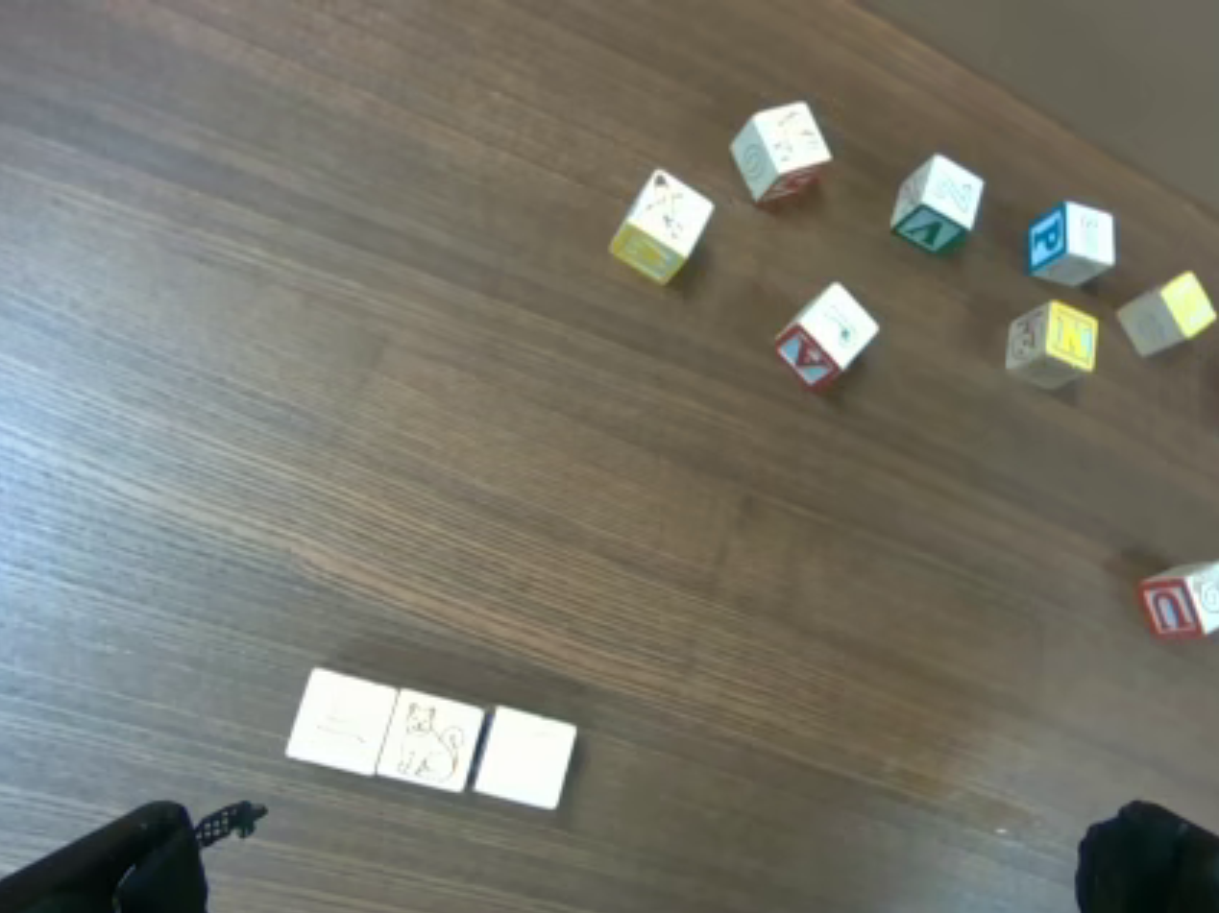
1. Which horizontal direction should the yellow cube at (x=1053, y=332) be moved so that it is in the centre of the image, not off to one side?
left
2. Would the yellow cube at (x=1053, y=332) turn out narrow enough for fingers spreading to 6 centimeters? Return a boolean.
true
